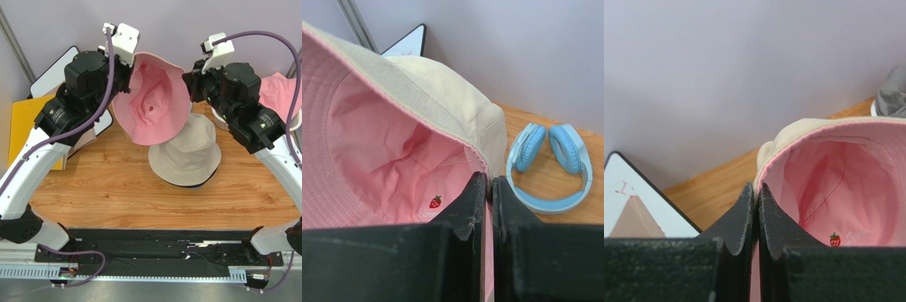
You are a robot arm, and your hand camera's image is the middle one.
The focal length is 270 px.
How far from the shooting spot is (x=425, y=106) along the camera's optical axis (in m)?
0.14

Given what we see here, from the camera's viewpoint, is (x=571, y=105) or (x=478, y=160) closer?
(x=478, y=160)

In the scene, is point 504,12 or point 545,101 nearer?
point 504,12

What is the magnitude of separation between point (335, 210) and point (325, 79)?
0.10 m

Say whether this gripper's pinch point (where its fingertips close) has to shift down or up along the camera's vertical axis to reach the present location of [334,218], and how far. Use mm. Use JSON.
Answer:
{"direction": "down", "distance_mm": 38}

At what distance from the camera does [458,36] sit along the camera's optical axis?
65.6 centimetres

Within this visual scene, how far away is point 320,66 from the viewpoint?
191 millimetres

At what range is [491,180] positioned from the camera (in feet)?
0.43

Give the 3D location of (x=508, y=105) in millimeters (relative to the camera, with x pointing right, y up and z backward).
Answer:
(159, 130, -753)

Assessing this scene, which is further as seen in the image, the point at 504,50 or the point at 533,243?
the point at 504,50

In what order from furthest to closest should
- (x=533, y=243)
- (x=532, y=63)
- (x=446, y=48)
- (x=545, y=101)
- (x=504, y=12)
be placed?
(x=446, y=48)
(x=545, y=101)
(x=532, y=63)
(x=504, y=12)
(x=533, y=243)

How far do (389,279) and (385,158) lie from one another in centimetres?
22.1

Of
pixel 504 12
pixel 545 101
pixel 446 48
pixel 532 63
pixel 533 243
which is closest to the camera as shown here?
pixel 533 243

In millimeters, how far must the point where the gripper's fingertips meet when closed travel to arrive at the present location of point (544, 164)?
525

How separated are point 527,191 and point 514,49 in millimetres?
323

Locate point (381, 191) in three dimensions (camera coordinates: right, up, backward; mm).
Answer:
(-61, -35, -245)

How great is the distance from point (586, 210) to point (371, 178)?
48.2 cm

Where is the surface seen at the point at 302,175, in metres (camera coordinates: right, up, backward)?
(-0.113, -0.019, -0.224)

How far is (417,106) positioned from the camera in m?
0.13

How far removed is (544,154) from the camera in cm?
64.7

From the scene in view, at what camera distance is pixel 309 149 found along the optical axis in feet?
0.73

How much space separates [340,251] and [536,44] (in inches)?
23.60

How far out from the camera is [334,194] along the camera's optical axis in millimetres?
235

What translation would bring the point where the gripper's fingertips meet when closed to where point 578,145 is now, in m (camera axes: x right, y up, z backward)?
(0.242, 0.029, -0.390)

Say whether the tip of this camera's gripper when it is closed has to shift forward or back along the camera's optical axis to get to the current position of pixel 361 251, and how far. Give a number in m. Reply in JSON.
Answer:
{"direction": "back", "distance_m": 0.113}

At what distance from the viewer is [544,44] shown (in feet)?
1.77

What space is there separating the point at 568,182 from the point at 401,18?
58.7 centimetres
